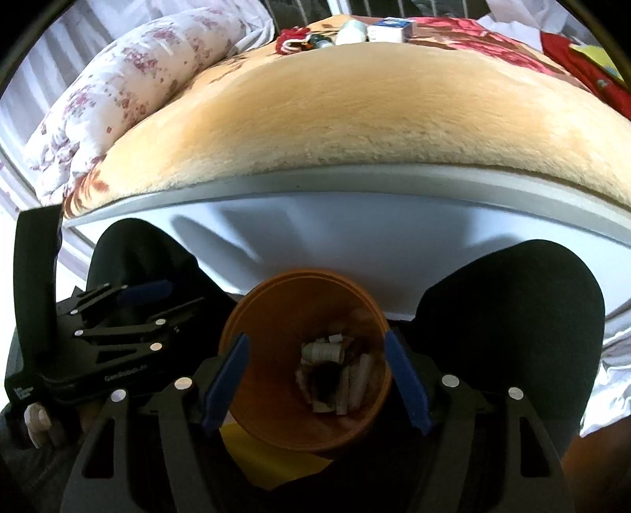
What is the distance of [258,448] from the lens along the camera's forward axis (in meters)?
0.24

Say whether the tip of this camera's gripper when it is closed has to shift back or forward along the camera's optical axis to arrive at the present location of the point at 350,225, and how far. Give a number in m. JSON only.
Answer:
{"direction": "forward", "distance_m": 0.107}

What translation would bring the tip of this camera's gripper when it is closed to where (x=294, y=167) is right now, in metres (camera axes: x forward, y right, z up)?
(0.026, -0.017, 0.109)

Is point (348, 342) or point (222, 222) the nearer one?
point (222, 222)

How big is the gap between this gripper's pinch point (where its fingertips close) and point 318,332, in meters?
0.40

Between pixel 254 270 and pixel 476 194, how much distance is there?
0.36 meters

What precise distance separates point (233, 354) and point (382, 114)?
13.8cm

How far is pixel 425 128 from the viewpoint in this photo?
0.334 feet

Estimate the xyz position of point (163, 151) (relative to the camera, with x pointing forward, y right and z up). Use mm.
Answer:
(168, -141, 111)

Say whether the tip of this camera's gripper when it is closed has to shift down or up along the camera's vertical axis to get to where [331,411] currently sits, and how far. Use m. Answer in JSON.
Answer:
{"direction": "down", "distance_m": 0.244}

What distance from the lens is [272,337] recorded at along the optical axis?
433mm

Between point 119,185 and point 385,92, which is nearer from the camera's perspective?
point 385,92

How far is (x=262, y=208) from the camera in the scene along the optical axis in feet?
0.81

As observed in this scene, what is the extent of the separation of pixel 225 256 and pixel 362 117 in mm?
339

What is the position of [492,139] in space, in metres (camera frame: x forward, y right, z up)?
(0.089, 0.093, 0.071)

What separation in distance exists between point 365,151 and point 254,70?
0.420 ft

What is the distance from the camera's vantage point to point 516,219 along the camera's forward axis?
0.15 m

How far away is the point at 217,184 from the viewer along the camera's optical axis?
0.19 metres

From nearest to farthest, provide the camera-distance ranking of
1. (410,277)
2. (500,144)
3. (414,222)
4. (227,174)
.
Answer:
(500,144), (227,174), (414,222), (410,277)

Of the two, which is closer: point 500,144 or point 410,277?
point 500,144

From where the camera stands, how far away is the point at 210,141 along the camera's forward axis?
149 mm

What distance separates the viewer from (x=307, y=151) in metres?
0.14

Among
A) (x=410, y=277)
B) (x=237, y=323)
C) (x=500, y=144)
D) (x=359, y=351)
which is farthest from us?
(x=359, y=351)

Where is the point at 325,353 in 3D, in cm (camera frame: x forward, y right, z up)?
(48.7, 1.6, -16.7)

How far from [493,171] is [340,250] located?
19.4 centimetres

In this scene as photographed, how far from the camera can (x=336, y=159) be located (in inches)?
5.39

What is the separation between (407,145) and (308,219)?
0.476 feet
